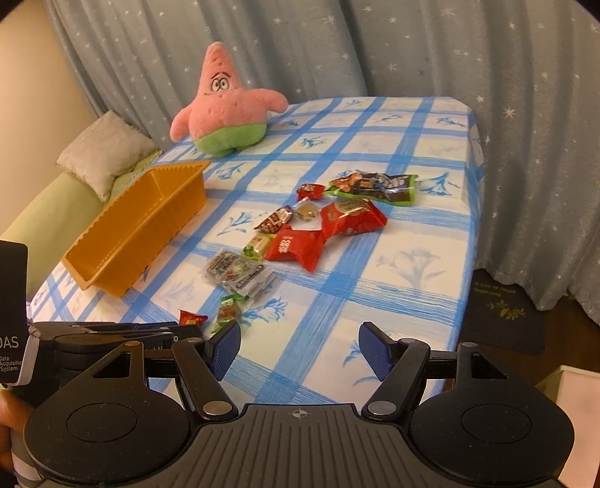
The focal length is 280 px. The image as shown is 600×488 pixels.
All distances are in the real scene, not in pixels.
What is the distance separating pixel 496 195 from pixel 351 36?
612 mm

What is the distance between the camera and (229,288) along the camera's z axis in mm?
272

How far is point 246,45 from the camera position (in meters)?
0.656

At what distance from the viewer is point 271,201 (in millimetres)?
381

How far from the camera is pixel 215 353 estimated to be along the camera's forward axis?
97 mm

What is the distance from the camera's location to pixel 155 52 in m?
0.758

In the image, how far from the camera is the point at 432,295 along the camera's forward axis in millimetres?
214

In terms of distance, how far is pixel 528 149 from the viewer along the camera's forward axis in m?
0.512

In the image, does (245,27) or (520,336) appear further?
(520,336)

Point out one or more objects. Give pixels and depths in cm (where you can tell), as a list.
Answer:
- dark mat (503, 307): 84.6 cm
- white box (578, 390)
- pillow (105, 150): 106.1 cm

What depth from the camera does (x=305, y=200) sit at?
0.346m

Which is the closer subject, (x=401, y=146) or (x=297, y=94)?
(x=401, y=146)

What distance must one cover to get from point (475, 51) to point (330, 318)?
640 mm

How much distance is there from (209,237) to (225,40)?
0.723 metres

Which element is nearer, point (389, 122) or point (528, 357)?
point (389, 122)

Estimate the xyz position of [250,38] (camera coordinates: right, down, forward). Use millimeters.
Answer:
(-146, -659, 635)

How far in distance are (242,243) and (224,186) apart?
169mm

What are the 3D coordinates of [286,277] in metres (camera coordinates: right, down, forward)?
(-0.013, 0.017, 0.278)
